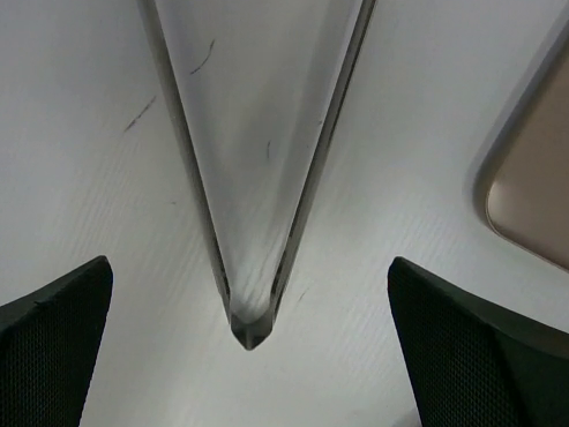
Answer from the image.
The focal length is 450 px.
> Depth reading at the point at (x=522, y=418)? Reply in plain English.
About 7.9 cm.
> In this picture, how far from the camera is the point at (x=275, y=390)? Reply in plain English.
Looks like 26.4 cm.
> Work out how far the point at (x=162, y=111) is from the camera's viewpoint. Reply in plain English.
Roughly 22.0 cm from the viewpoint.
> please estimate depth for the point at (x=377, y=380)
Reply in plain English.
Its depth is about 26.6 cm.
> Between the point at (x=522, y=418) and the point at (x=354, y=420), how far is it? Reply in plain English.
21.3 cm or so.
